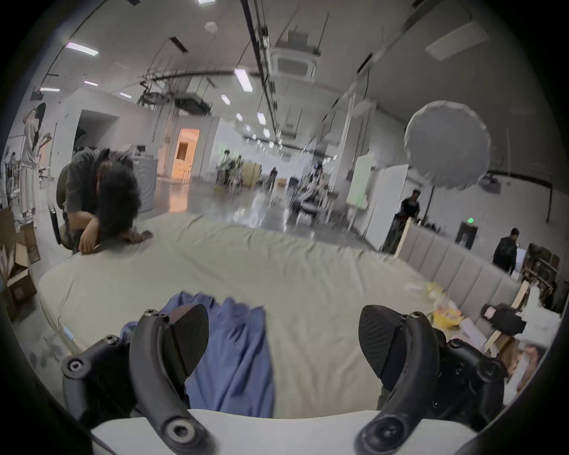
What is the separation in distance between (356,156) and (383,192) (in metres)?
3.146

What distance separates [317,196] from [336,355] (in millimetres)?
4393

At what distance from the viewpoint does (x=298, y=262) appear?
891mm

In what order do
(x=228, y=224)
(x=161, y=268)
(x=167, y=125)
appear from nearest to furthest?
(x=161, y=268)
(x=228, y=224)
(x=167, y=125)

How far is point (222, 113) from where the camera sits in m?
5.906

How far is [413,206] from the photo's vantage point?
3667mm

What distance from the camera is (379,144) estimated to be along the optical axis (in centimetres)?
568.8

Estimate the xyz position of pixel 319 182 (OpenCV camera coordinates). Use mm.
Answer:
(948, -1231, 4381)

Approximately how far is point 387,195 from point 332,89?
487.0 cm

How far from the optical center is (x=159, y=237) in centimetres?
72.5

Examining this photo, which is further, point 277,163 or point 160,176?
point 277,163

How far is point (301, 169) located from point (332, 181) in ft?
6.141

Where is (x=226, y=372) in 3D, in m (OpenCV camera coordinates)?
(-0.129, 0.318, 0.268)

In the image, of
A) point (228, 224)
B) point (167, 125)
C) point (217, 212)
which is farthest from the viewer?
point (167, 125)

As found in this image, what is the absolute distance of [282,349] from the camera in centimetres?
36.9

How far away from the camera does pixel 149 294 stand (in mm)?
390

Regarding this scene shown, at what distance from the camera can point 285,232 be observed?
2.956m

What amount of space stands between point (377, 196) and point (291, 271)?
3.451 meters

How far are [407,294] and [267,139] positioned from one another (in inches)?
296.47

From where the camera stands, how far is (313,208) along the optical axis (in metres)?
4.360

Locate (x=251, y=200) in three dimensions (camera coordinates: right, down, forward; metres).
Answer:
(-0.985, -0.825, 4.942)

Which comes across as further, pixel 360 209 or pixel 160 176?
pixel 160 176
